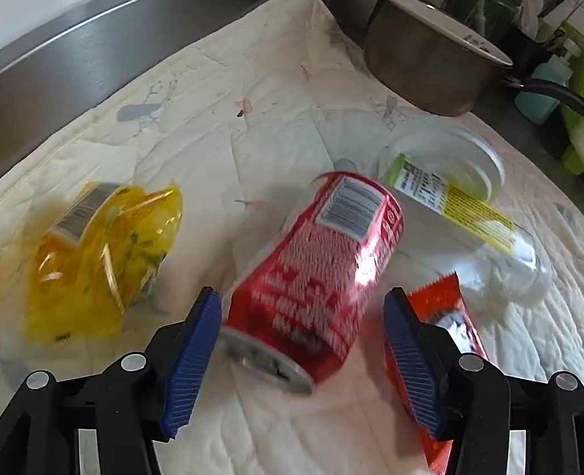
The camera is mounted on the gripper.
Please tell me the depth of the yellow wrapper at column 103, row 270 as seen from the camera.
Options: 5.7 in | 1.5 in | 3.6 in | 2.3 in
5.7 in
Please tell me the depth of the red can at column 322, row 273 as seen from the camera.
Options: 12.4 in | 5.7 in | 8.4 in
5.7 in
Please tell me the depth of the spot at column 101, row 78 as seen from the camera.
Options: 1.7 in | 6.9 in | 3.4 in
6.9 in
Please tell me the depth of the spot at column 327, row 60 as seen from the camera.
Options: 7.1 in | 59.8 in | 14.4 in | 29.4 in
14.4 in
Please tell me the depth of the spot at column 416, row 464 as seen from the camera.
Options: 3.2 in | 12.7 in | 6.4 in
6.4 in
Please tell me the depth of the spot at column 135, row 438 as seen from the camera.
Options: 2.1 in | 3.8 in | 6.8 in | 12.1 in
2.1 in
